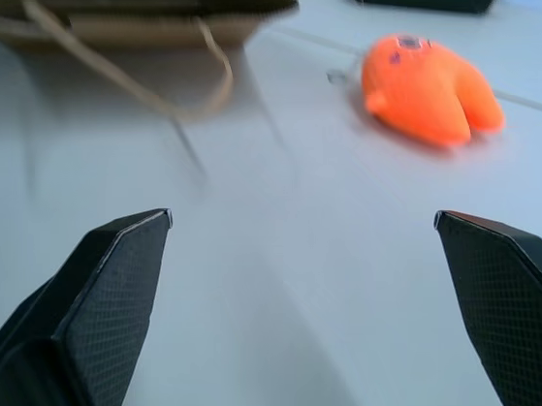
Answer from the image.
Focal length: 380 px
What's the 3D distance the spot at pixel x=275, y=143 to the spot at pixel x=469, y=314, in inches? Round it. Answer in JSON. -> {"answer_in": 7}
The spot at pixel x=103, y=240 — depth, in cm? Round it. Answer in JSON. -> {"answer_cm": 7}
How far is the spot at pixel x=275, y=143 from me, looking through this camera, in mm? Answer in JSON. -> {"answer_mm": 236}
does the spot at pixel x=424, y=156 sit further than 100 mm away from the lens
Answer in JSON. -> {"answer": true}
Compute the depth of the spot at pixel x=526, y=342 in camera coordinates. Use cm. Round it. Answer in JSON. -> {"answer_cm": 6}
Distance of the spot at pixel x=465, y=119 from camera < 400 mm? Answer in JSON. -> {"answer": true}
